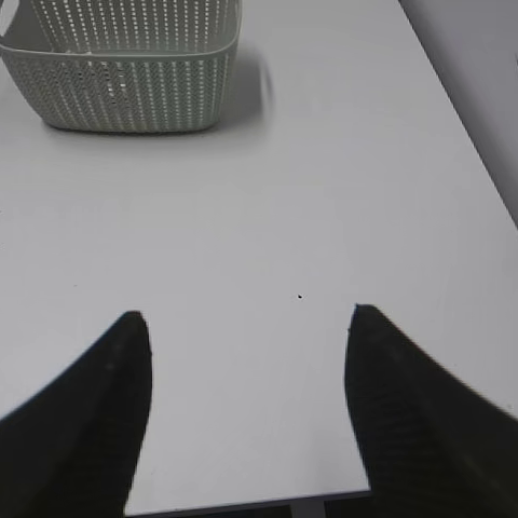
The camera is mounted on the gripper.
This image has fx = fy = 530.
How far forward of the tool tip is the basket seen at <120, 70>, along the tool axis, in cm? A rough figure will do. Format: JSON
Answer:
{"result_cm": 35}
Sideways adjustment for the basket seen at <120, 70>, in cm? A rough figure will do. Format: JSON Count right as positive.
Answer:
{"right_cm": -10}
